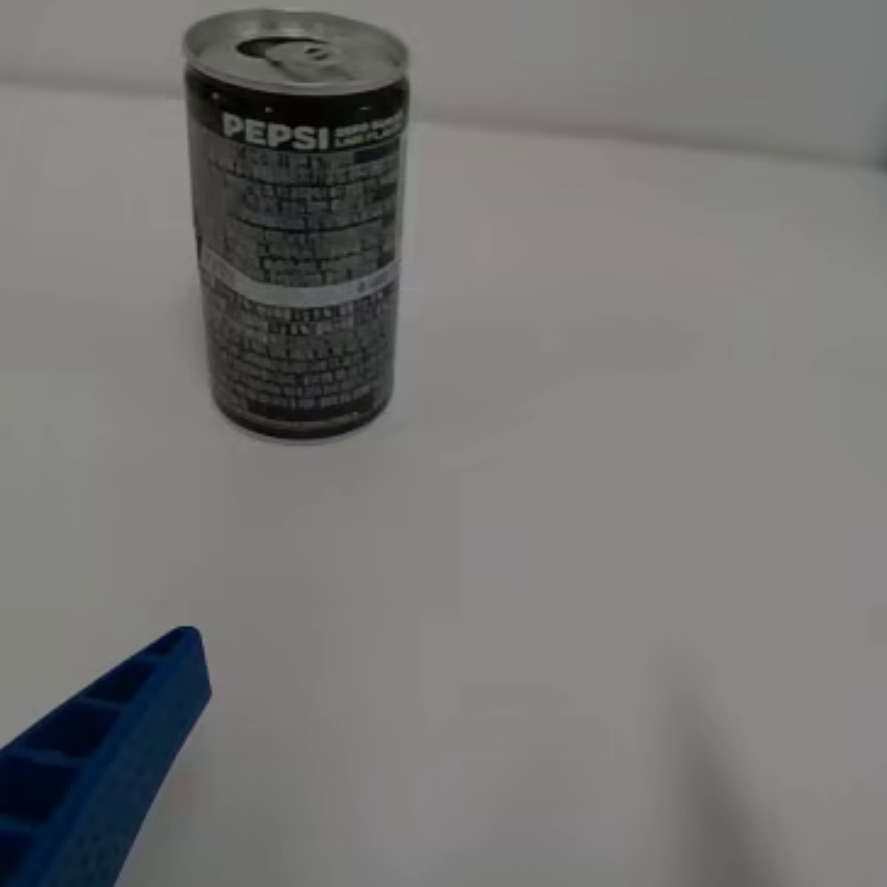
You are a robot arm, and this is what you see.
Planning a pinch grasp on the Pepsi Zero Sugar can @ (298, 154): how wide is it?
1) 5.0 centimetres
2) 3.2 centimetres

1)

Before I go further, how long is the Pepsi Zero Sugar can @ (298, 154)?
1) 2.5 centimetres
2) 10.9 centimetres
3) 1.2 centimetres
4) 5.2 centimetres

2)

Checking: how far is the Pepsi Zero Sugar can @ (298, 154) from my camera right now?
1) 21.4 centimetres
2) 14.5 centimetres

1)

